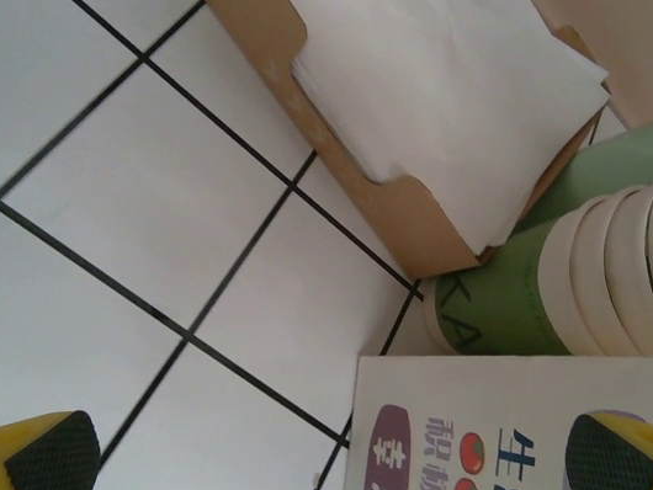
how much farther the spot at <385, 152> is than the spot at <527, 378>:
7.8 cm
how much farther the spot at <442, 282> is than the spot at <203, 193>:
4.1 cm
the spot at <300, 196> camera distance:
27.6 cm
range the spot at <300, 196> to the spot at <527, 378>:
15.1 cm
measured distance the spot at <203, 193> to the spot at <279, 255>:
5.0 cm
